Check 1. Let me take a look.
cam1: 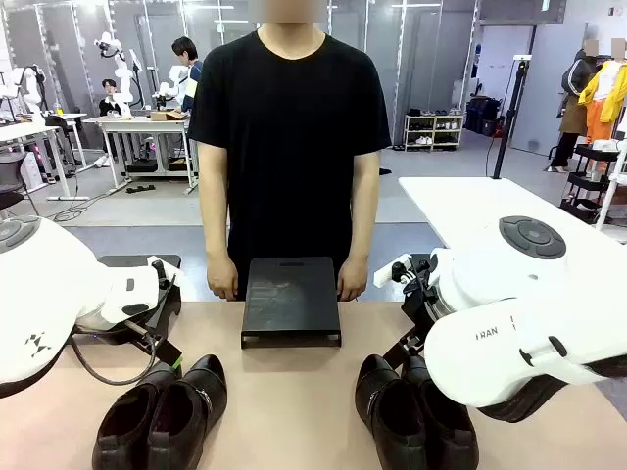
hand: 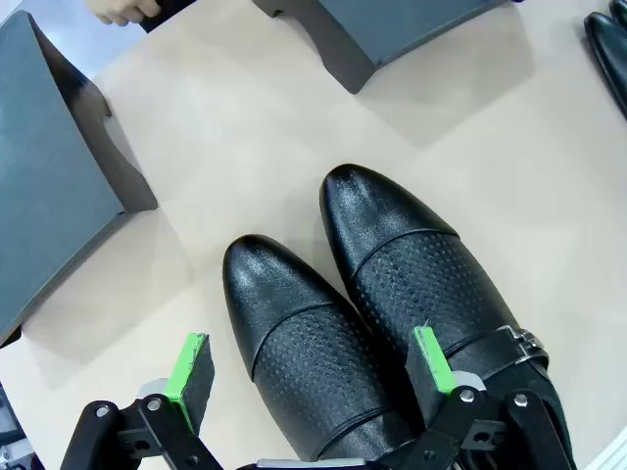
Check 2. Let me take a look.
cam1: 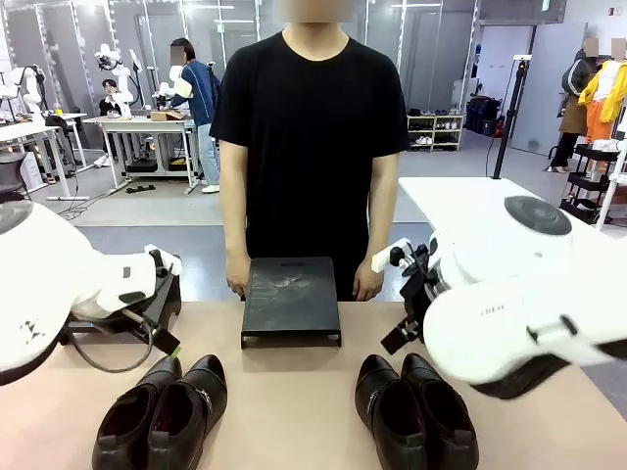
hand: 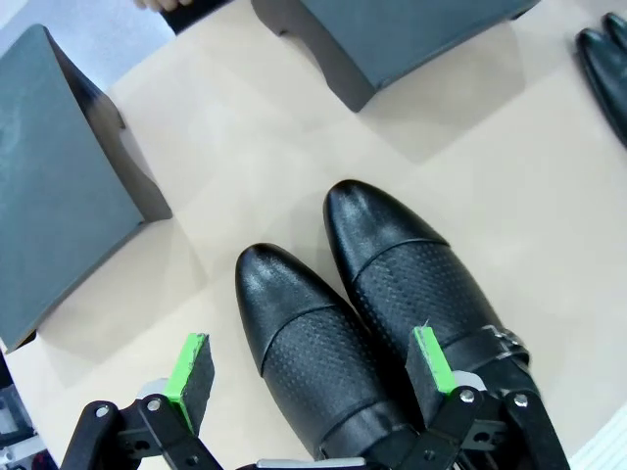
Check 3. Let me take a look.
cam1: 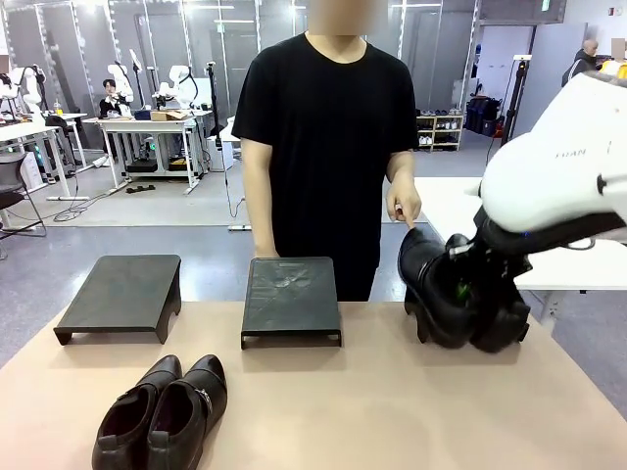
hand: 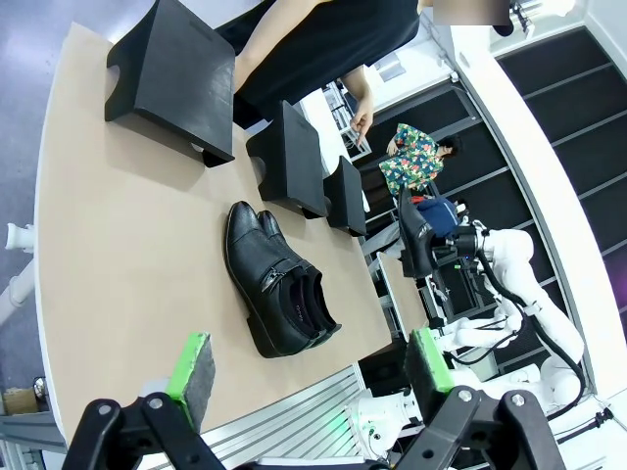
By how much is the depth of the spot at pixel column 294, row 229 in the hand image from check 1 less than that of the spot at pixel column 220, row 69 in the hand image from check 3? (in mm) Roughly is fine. 300 millimeters.
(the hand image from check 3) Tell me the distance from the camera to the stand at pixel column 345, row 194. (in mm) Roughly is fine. Roughly 1140 millimeters.
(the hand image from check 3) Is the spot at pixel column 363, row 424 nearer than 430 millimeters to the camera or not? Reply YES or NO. NO.
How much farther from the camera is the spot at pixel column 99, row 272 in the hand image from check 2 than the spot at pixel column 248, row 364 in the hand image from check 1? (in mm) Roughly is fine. 87 millimeters.
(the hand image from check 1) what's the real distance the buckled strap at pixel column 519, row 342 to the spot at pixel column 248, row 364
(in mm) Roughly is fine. Roughly 161 millimeters.
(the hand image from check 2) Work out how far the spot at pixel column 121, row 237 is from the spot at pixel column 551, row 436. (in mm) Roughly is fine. Roughly 266 millimeters.
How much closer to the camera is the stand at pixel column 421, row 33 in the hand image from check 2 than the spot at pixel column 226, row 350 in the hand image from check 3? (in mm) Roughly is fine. 239 millimeters.
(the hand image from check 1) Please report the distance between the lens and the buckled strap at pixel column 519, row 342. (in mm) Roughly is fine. Roughly 160 millimeters.
